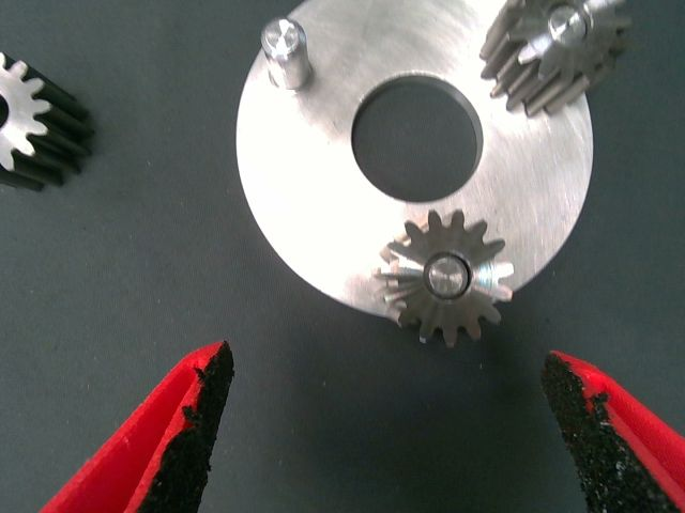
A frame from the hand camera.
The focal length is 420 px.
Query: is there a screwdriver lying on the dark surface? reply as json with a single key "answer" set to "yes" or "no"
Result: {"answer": "no"}
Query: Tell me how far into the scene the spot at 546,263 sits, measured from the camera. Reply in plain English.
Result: It's 15.4cm away.
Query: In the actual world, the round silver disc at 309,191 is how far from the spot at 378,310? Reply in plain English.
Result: ~5.0cm
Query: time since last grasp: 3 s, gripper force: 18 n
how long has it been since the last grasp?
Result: 3 s
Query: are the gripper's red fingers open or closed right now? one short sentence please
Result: the fingers are open, with a wide gap between them.
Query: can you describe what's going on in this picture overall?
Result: a round metal plate with a big hole in the middle sits on a dark surface, with a bare metal peg and two gears on it. another gear lies off to the left on its own. two red fingers with black pads reach in from the bottom corners.
